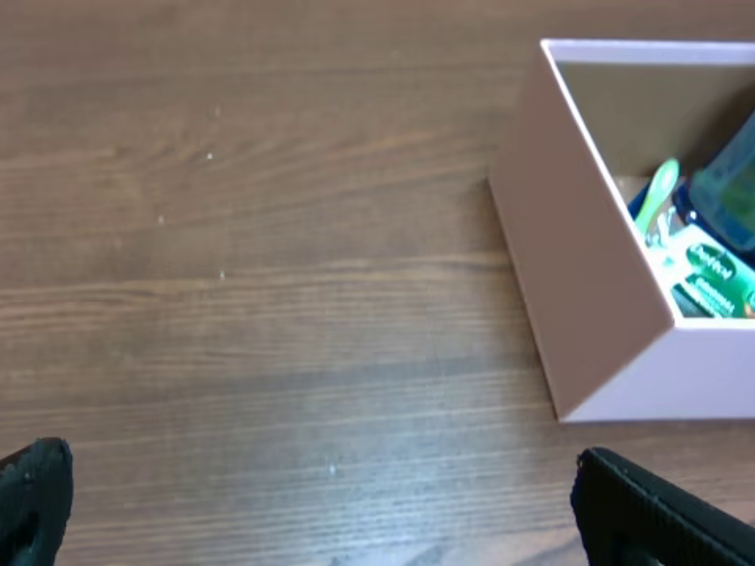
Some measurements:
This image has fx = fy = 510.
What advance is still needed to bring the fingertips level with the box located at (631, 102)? 27 cm
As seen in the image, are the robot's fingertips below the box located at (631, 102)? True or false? True
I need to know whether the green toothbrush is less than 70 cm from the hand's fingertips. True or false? True
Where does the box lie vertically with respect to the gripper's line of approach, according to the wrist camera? 3 cm up
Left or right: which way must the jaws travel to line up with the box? Right
